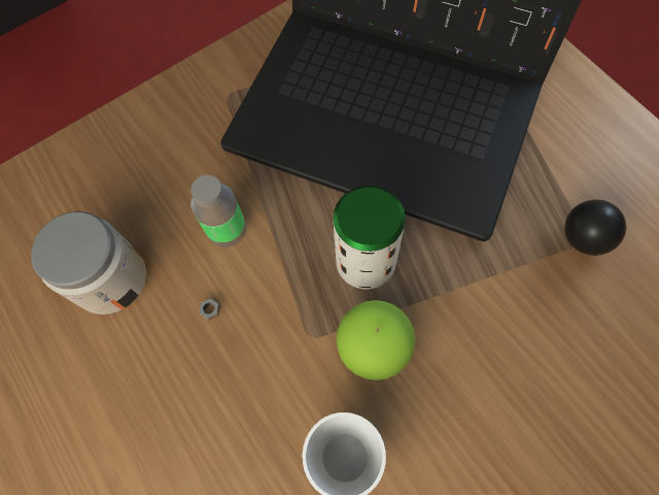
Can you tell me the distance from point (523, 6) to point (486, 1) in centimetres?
4.1

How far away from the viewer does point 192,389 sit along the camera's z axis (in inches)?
22.73

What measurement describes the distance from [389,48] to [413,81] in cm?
5.9

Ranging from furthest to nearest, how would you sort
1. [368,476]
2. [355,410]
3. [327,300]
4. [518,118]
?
[518,118] → [327,300] → [355,410] → [368,476]

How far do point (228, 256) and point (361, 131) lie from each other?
0.713ft

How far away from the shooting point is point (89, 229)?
0.541 metres

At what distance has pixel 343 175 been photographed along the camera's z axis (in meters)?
0.650

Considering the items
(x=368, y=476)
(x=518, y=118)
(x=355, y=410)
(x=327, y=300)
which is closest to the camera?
(x=368, y=476)

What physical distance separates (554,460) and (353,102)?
0.451 m

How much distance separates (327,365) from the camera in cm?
58.1

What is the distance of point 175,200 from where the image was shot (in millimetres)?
659

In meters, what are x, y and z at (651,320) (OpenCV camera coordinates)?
(0.338, 0.076, 0.587)

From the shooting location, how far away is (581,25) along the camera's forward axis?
1.924 metres

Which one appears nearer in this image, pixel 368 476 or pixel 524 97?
pixel 368 476

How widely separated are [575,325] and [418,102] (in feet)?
1.026

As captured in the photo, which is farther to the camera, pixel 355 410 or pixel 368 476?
pixel 355 410

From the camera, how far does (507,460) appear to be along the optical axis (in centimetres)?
54.2

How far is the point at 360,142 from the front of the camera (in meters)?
0.665

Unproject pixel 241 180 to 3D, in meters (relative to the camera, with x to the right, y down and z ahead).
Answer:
(-0.105, -0.079, 0.666)

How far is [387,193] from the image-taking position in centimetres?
51.6

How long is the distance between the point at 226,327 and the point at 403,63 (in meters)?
0.391

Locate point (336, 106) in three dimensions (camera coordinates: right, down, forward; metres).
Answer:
(0.008, -0.172, 0.686)

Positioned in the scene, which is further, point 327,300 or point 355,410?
point 327,300
